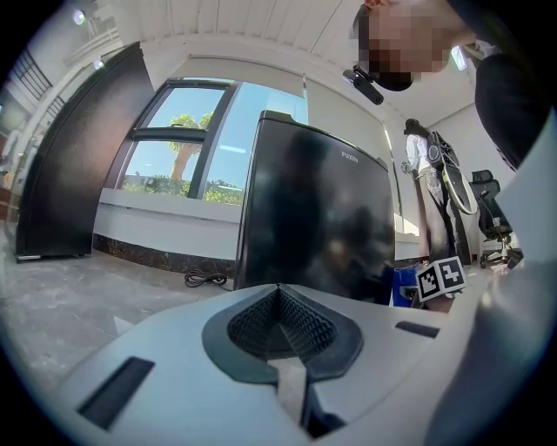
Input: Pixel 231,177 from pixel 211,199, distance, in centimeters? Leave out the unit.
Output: 24.9
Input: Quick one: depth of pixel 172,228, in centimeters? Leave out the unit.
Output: 58.1
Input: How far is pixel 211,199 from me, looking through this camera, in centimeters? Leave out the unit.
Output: 95.7
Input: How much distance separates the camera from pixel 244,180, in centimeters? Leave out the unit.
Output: 105.2
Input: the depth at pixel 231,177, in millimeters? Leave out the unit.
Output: 1024
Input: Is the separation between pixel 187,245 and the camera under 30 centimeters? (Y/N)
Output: N
